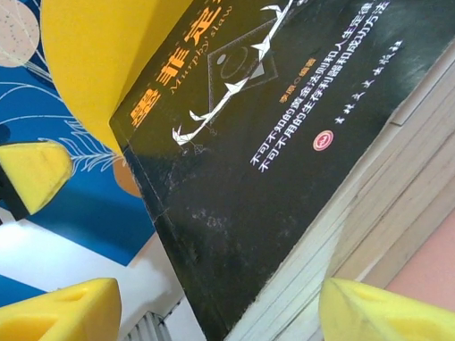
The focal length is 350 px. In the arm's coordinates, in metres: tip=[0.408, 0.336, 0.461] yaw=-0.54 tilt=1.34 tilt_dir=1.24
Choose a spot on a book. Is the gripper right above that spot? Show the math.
Book: at (262, 127)
Spot straight below the gripper: (296, 336)
Error right in the picture ~ 0.016 m (as if seen from straight overhead; perspective puts the point's pixel left of the landing spot)
Error up in the picture ~ 0.065 m
Picture right, in the arm's axes = (cos(yaw), sin(yaw)) = (cos(-0.54), sin(-0.54)) = (0.858, -0.514)
Picture up, in the arm's axes = (-sin(yaw), cos(yaw)) = (0.514, 0.858)
Move = error right * picture right + error up * picture up = 0.016 * (0.858, -0.514) + 0.065 * (0.514, 0.858) = (0.047, 0.048) m
Goal = tip + move = (0.408, 0.336) + (0.047, 0.048) = (0.455, 0.384) m
Length of the move = sqrt(0.047**2 + 0.048**2) = 0.067 m
Lined up (within 0.02 m)? 0.067 >= 0.02, so no
